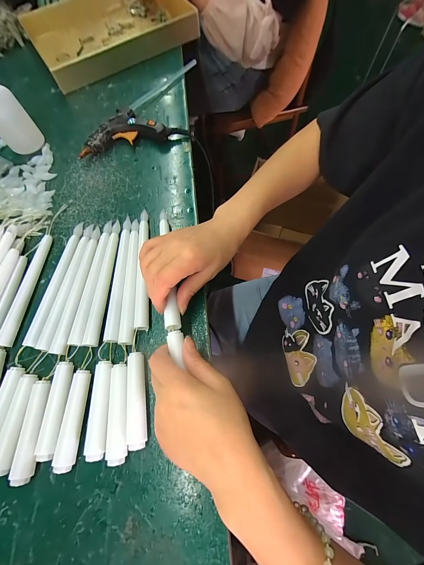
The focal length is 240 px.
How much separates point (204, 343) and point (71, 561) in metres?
0.216

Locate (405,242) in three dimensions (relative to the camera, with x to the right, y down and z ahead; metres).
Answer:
(0.159, -0.033, 0.199)

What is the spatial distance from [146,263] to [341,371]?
0.847ft

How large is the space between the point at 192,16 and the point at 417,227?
597mm

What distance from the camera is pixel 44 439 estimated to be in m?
0.232

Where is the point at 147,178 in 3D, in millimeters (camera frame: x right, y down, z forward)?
(-100, -160, 373)

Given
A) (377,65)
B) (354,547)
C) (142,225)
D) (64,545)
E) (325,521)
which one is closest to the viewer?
(64,545)

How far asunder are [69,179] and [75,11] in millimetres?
431

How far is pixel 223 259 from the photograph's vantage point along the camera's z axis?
0.270 m

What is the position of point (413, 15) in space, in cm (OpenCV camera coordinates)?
(104.3, -138.2, 125.7)

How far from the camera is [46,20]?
0.489 meters

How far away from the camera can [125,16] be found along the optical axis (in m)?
0.541

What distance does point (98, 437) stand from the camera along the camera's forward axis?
0.232 metres

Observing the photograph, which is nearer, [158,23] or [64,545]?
[64,545]

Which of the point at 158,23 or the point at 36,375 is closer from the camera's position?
the point at 36,375

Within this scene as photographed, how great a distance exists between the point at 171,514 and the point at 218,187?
1.955 m

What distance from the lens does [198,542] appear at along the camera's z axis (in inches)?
8.36

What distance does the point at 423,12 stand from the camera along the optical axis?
1.258 metres

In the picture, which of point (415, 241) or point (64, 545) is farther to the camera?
point (64, 545)

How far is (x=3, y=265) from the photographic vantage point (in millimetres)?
302

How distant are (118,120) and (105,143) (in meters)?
0.045

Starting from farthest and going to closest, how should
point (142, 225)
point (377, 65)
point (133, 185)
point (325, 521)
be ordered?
1. point (377, 65)
2. point (325, 521)
3. point (133, 185)
4. point (142, 225)

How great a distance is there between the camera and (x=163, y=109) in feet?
1.439
